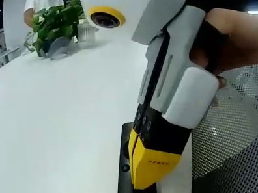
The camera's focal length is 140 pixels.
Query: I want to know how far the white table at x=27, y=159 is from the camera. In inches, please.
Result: Roughly 5.3 in.
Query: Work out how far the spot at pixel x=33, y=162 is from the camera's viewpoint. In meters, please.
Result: Roughly 0.133 m.
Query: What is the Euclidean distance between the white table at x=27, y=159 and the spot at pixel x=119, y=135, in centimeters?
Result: Roughly 13.6 cm.
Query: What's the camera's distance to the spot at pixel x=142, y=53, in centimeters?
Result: Roughly 52.0 cm.
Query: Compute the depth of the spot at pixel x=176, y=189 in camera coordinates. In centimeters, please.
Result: Roughly 11.4 cm.
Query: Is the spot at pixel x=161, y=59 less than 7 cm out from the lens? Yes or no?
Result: No.
